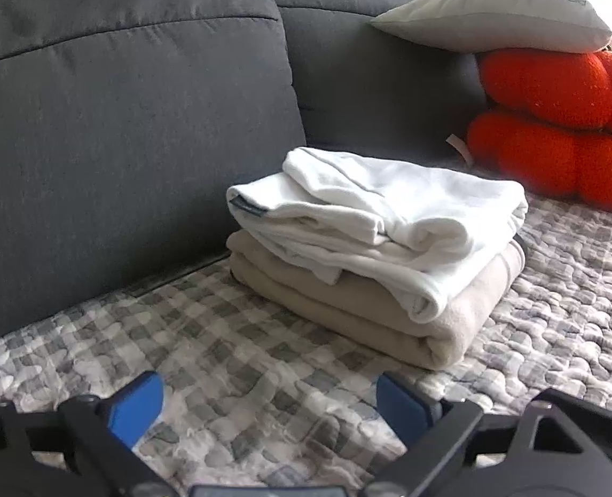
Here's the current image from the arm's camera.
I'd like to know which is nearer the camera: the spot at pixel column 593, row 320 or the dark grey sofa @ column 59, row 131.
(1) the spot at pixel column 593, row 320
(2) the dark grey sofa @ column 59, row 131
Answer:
1
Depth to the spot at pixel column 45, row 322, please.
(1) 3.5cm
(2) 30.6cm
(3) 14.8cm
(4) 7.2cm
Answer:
2
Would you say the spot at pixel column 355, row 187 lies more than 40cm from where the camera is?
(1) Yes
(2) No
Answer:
2
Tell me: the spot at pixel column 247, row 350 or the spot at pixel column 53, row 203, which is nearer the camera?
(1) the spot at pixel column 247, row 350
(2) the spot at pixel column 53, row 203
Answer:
1
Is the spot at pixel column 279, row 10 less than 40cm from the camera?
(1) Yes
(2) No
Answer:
2
